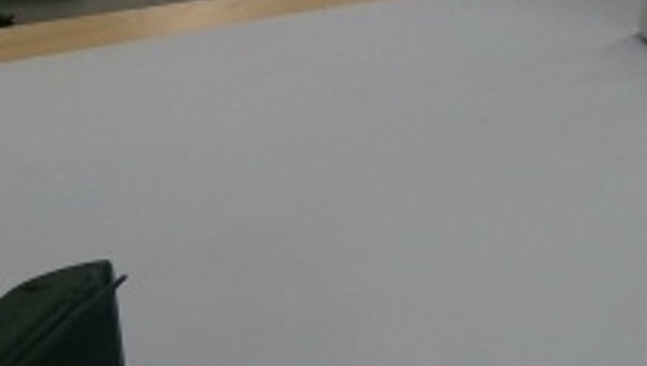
- i need the depth for the spot at x=14, y=70
(in mm) Number only.
= 361
- Which of the spot at x=29, y=201 and the spot at x=576, y=358 is at the greater distance from the camera?
= spot at x=29, y=201
- What's the distance to the spot at x=154, y=345 from the camera position, in mm? Number only.
= 214
- Estimate the camera's range to the spot at x=354, y=323. (in mm) Number only.
= 225
